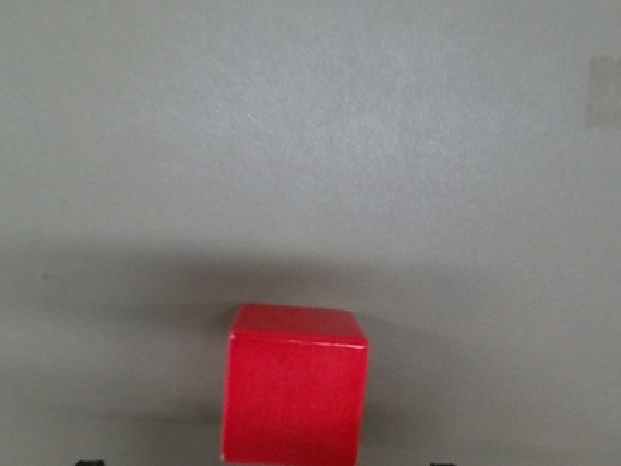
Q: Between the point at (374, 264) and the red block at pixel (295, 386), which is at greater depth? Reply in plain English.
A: Of the point at (374, 264) and the red block at pixel (295, 386), the camera is farther from the point at (374, 264).
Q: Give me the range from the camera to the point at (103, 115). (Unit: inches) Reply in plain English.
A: Seen from the camera, the point at (103, 115) lies at a depth of 8.7 inches.
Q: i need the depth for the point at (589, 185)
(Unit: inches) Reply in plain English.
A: The point at (589, 185) sits 9.1 inches from the camera.
